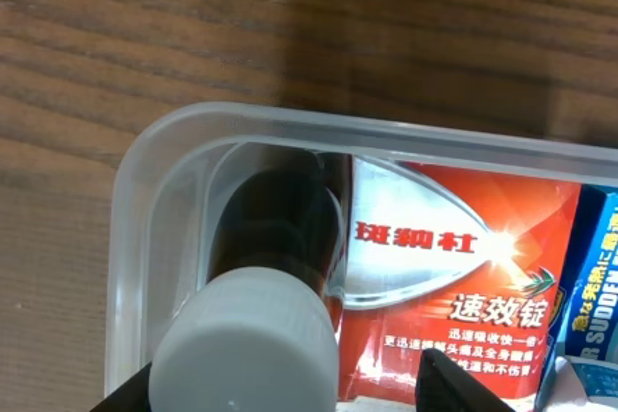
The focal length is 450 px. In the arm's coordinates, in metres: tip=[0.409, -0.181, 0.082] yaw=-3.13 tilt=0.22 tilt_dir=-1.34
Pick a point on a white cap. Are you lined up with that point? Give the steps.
White cap: pixel (245, 366)
Where the gripper would land: (298, 244)
Gap right in the image: about -0.004 m
Gap up in the image: about 0.017 m, ignoring height (the point only appears below the landing spot because of the viewpoint)
Image right, in the arm's axes = (cos(yaw), sin(yaw)) = (cos(-3.13), sin(-3.13)) = (-1.000, -0.012)
Image up, in the arm's axes = (-sin(yaw), cos(yaw)) = (0.012, -1.000)
Move = gap right * image right + gap up * image up = -0.004 * (-1.000, -0.012) + 0.017 * (0.012, -1.000) = (0.004, -0.017) m
New position = tip + move = (0.409, -0.181) + (0.004, -0.017) = (0.413, -0.198) m
Distance to move = sqrt(0.004^2 + (-0.017)^2) = 0.017 m
Lined up (within 0.02 m)? 0.017 < 0.02, so yes
